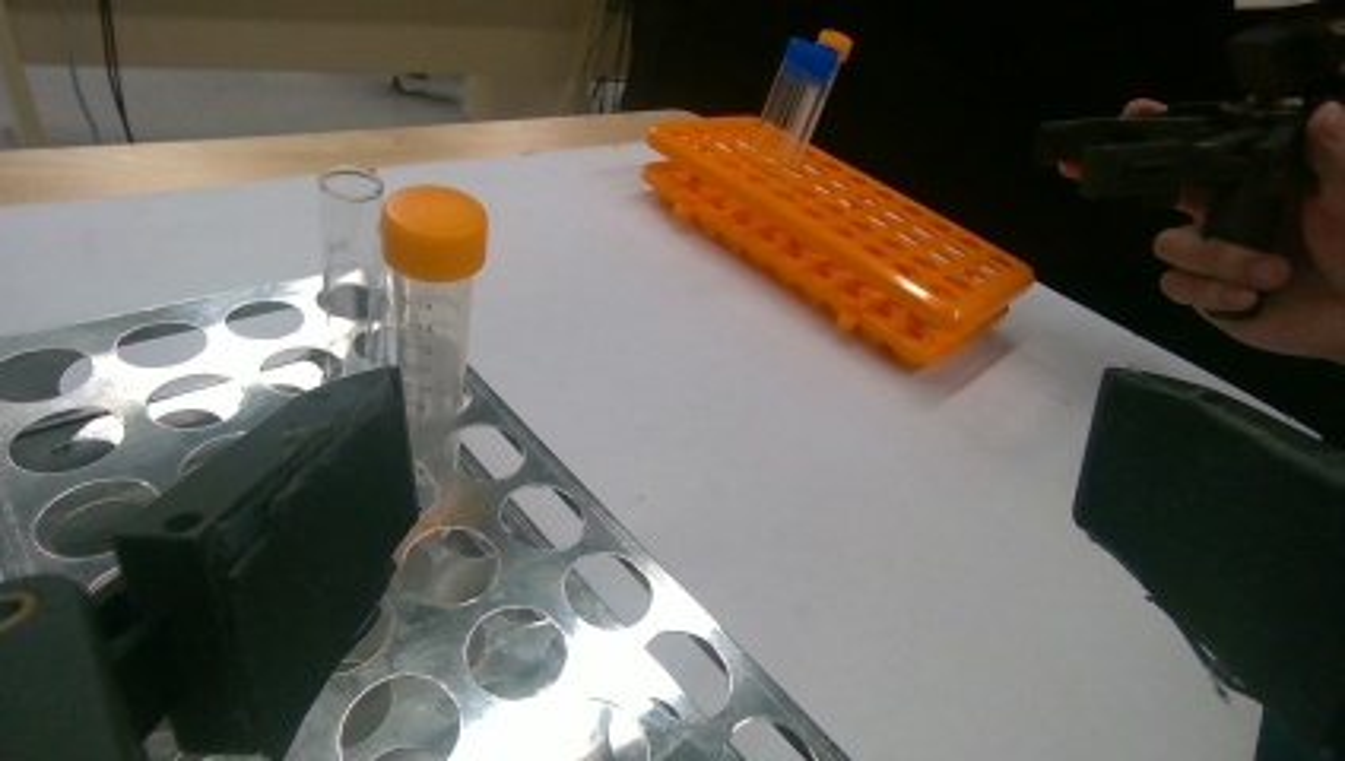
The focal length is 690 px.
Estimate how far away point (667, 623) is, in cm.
14.4
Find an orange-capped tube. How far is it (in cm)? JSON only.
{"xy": [436, 226], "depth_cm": 13.8}
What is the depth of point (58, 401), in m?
0.148
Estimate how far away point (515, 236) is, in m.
0.400
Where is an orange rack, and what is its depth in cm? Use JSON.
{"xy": [911, 283], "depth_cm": 36.9}
